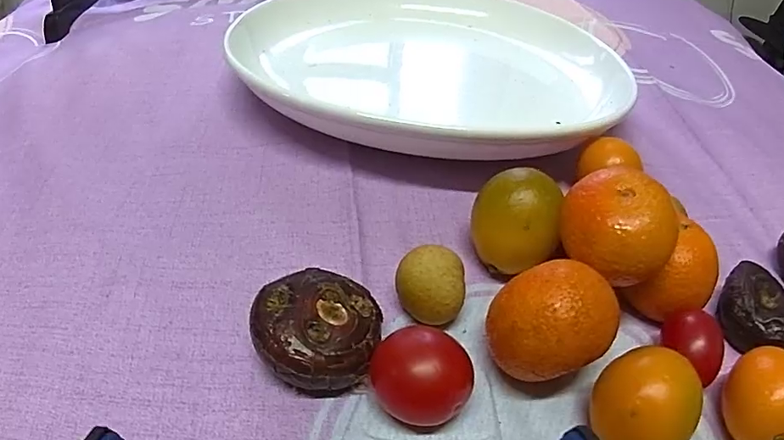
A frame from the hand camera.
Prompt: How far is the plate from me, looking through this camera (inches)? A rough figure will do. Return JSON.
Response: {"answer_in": 12}

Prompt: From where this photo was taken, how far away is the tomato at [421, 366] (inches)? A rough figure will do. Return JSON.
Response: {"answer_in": 6}

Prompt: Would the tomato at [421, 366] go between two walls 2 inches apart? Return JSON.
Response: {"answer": true}

